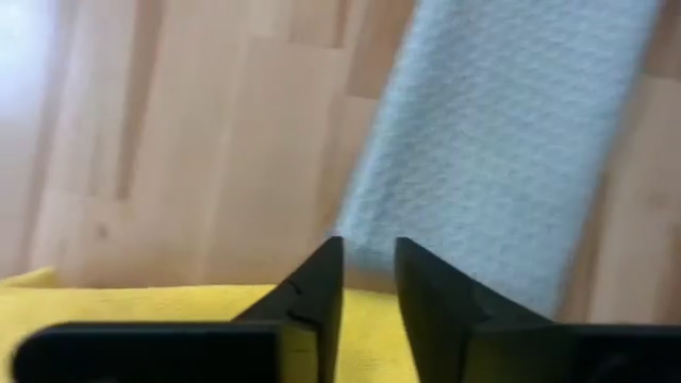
Question: To slide the cloth at <476, 177> to the horizontal centre of the photo, which way should it move, right or left?
Answer: left

Question: Starting from the centre of the picture, which direction leads toward the yellow towel at <38, 304>, right or left?
Answer: left

